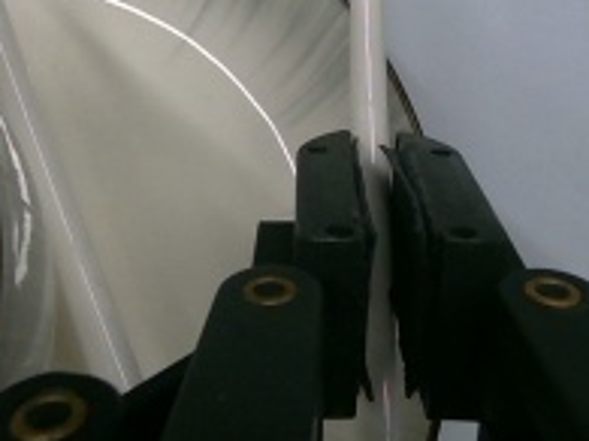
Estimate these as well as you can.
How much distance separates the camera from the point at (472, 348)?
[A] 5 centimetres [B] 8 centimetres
B
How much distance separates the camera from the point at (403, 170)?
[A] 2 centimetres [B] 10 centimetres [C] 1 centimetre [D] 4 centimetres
B
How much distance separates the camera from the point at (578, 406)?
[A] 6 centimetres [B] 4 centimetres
A
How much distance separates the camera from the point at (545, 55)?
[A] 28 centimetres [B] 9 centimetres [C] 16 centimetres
C
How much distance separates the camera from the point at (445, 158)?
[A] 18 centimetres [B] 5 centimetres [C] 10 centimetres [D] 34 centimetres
C
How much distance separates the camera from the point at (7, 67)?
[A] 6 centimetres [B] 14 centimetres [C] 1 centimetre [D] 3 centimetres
B
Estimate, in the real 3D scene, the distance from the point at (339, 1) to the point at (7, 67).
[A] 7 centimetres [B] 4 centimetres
A
